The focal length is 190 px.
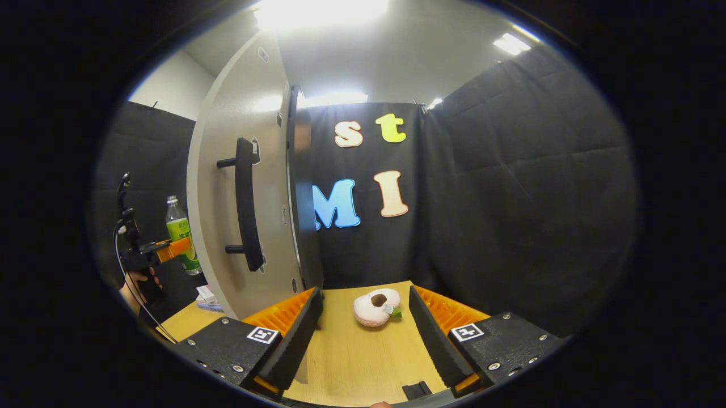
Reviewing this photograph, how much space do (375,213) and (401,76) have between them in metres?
2.100

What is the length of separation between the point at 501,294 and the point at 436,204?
2.032 feet

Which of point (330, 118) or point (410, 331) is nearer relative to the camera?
point (410, 331)

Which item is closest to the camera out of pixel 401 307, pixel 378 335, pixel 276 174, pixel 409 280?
pixel 276 174

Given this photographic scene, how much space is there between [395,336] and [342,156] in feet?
3.334

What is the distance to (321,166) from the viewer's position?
0.968m

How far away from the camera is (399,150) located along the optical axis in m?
1.027

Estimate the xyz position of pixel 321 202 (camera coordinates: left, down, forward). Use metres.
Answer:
(0.227, -0.037, 0.941)

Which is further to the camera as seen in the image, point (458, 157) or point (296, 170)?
point (458, 157)

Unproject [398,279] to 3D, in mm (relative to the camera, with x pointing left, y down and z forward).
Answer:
(-194, 453, 928)

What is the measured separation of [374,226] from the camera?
95.1 cm

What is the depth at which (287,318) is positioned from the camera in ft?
0.286

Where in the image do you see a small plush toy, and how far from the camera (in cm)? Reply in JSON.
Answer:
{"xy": [375, 306], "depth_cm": 56.7}

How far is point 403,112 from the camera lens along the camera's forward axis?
1.089 m

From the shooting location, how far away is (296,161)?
1.474 ft

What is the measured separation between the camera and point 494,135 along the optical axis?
0.582 m

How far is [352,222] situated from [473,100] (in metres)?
1.018

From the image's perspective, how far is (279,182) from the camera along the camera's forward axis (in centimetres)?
36.9
